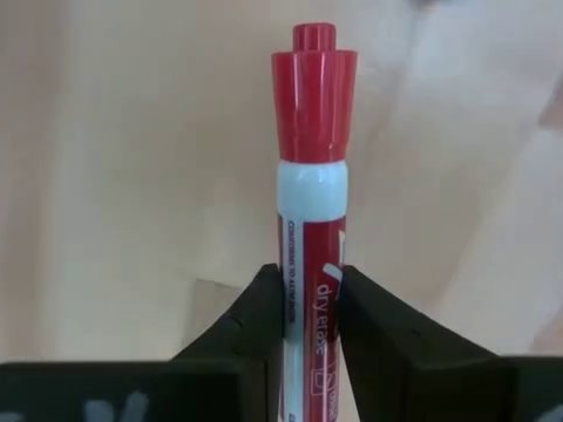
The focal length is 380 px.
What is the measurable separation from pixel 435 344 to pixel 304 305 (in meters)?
0.030

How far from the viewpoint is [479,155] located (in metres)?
0.113

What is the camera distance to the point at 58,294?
0.423 ft

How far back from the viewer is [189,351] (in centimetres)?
6.2

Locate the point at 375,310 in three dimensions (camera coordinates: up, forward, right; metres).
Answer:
(-0.020, 0.077, 0.019)

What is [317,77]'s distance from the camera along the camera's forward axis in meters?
0.073

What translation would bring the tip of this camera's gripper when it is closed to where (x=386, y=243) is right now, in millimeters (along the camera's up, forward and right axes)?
(9, 15, 26)

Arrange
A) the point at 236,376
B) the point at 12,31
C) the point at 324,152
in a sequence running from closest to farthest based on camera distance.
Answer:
the point at 236,376 < the point at 324,152 < the point at 12,31

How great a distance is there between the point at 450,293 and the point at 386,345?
0.076 meters

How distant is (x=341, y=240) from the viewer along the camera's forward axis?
0.085 metres

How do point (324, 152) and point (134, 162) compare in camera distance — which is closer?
point (324, 152)

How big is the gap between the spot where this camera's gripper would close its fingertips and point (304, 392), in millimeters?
31

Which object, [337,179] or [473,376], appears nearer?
[473,376]

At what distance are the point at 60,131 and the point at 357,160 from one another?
86 mm

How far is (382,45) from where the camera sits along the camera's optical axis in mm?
101

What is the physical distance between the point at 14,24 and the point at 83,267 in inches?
2.89

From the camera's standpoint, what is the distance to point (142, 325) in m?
0.135

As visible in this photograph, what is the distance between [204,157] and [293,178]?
0.042 m

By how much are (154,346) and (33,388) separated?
0.110 meters

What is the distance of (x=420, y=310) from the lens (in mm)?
134

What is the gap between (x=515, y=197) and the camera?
0.119 m

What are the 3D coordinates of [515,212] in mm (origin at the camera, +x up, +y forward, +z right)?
(-1, 121, 73)

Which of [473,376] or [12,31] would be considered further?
[12,31]

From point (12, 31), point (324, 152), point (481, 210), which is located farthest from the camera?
point (481, 210)

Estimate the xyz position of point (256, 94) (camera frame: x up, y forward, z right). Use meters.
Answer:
(0.032, 0.105, -0.007)

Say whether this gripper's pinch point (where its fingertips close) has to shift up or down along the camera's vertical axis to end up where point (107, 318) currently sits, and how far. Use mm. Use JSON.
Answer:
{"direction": "down", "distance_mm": 19}

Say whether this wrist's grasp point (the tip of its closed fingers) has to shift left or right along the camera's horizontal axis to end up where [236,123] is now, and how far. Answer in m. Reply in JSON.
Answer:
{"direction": "left", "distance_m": 0.021}
